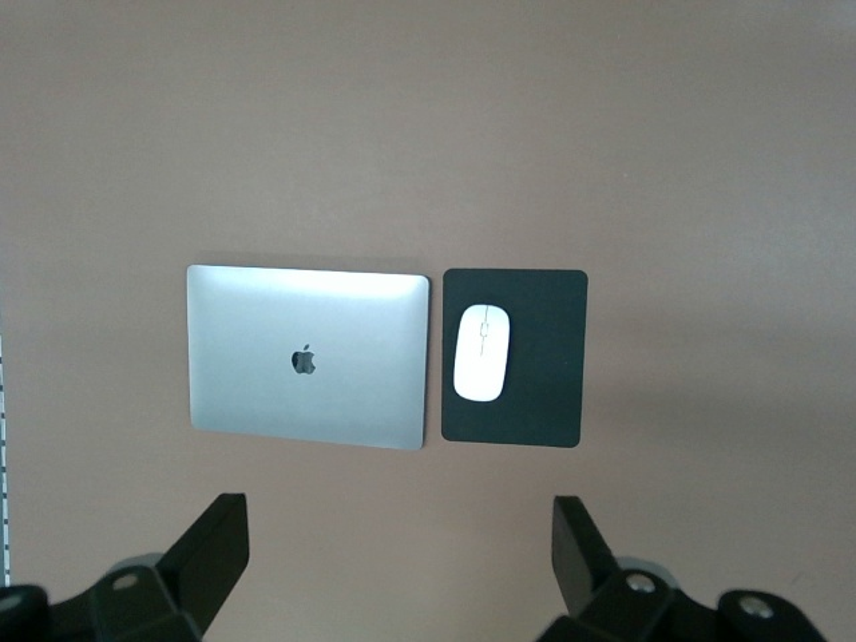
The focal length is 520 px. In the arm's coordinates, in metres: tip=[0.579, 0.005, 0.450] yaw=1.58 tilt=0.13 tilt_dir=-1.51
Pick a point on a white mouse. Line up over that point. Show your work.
White mouse: at (486, 328)
Spot straight below the gripper: (475, 344)
Offset right in the picture ≈ 0.013 m
Offset up in the picture ≈ 0.018 m
Picture right, in the arm's axes = (cos(yaw), sin(yaw)) = (cos(1.58), sin(1.58)) = (-0.009, 1.000)
Picture up, in the arm's axes = (-sin(yaw), cos(yaw)) = (-1.000, -0.009)
Move = offset right * picture right + offset up * picture up = 0.013 * (-0.009, 1.000) + 0.018 * (-1.000, -0.009) = (-0.018, 0.013) m
Target = tip + move = (0.579, 0.005) + (-0.018, 0.013) = (0.561, 0.018) m
Length of the move = sqrt((-0.018)^2 + 0.013^2) = 0.022 m
Already lined up (within 0.02 m)? 0.022 >= 0.02, so no
